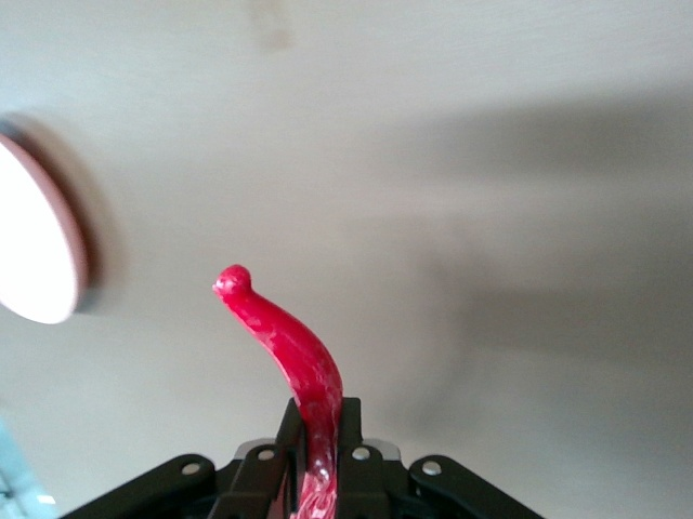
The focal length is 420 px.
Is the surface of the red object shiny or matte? Shiny, with glossy highlights
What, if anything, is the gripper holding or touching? It is holding a curved, glossy red object that looks like a chili pepper.
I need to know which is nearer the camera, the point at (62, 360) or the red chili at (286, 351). the red chili at (286, 351)
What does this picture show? A shiny, curved red object stands up between the black jaws of a gripper, with a pale surface behind it and a bright round white shape at the left.
